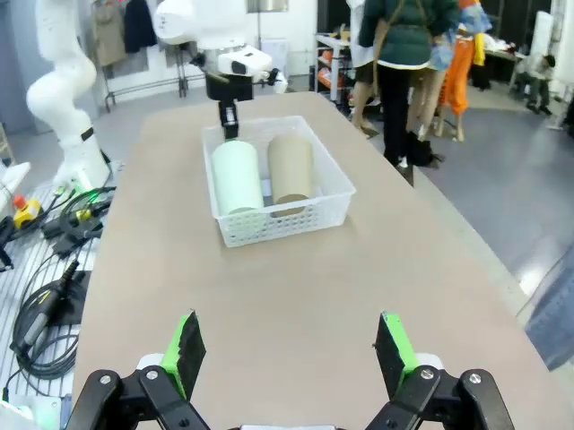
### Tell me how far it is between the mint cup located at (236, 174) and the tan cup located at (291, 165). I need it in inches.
Best guess: 3.5 in.

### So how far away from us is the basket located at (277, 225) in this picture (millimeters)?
Roughly 485 mm.

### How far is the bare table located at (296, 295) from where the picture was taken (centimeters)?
I'd say 42.7 cm.

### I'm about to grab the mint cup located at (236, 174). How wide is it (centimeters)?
I'd estimate 7.5 cm.

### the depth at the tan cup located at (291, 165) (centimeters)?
I'd say 51.5 cm.

